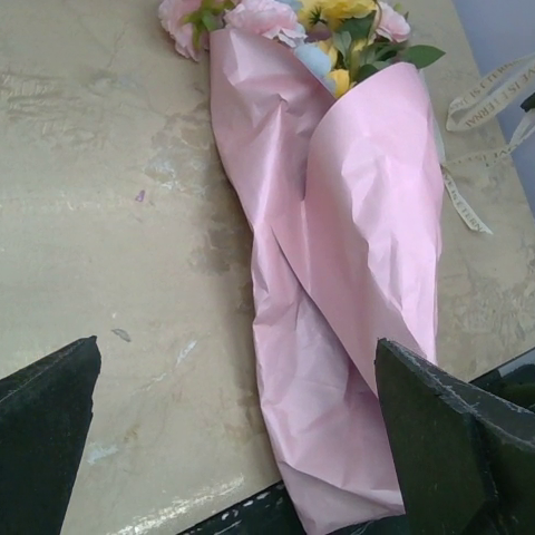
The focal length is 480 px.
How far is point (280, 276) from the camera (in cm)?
37.3
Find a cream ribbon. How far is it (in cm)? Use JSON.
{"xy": [499, 88], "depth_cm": 55.3}
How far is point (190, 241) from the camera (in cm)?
39.0
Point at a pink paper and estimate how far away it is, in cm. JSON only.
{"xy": [332, 164], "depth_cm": 34.5}
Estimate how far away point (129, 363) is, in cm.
33.7
